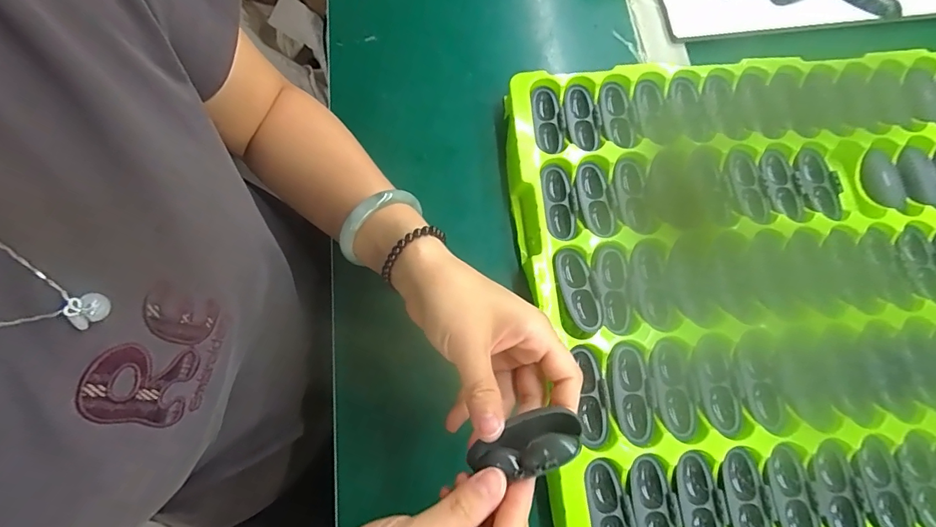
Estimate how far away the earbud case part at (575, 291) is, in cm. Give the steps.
Opposite edges: (562, 249), (591, 335)
Real span ≈ 6.8 cm
Span in the image = √((591 − 562)² + (335 − 249)²) = 91 px
Focal length ≈ 440 px
Distance from the camera = focal length × real span / span in the image = 440 × 6.8 / 91 = 32.9 cm
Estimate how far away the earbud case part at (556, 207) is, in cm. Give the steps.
Opposite edges: (552, 164), (564, 240)
Real span ≈ 6.3 cm
Span in the image = √((564 − 552)² + (240 − 164)²) = 77 px
Distance from the camera = focal length × real span / span in the image = 440 × 6.3 / 77 = 36.0 cm
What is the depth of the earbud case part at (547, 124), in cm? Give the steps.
Opposite edges: (542, 86), (551, 153)
Real span ≈ 5.9 cm
Span in the image = √((551 − 542)² + (153 − 86)²) = 68 px
Distance from the camera = focal length × real span / span in the image = 440 × 5.9 / 68 = 38.2 cm
